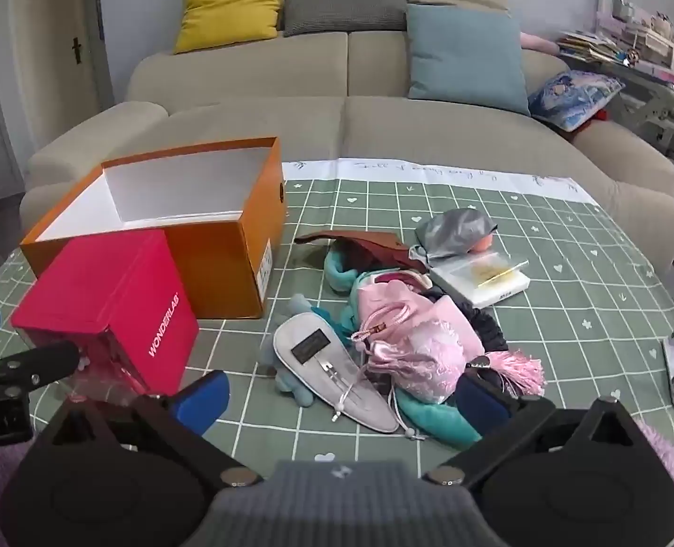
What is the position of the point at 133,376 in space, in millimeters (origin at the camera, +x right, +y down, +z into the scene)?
(-152, 75, 223)

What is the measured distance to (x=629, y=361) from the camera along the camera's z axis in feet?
0.891

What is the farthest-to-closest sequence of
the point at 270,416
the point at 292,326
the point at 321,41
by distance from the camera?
the point at 321,41
the point at 292,326
the point at 270,416

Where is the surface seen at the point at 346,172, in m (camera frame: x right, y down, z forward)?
(0.015, -0.174, 0.594)

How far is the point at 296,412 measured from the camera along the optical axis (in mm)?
260

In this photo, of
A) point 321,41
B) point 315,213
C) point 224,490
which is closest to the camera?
point 224,490

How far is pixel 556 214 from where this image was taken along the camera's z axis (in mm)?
493

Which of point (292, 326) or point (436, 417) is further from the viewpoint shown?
point (292, 326)

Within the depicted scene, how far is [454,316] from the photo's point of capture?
285 mm

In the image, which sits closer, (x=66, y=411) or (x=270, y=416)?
(x=66, y=411)

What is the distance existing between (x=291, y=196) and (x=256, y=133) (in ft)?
1.169

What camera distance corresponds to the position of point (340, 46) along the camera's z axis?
3.586 ft

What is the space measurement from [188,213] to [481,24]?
45.61 inches

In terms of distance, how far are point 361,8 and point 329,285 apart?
1.200 metres

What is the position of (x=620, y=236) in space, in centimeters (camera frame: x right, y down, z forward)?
(47.5, -7.0, 44.9)

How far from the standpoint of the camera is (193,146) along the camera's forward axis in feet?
1.386

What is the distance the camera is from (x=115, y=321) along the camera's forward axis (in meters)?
0.195

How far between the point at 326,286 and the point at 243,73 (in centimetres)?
112.3

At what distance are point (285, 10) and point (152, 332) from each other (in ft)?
4.470

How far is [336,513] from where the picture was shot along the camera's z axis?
0.158 ft

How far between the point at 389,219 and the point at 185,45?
123.4cm

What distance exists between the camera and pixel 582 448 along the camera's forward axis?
0.189 feet

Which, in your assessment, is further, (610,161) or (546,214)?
(610,161)
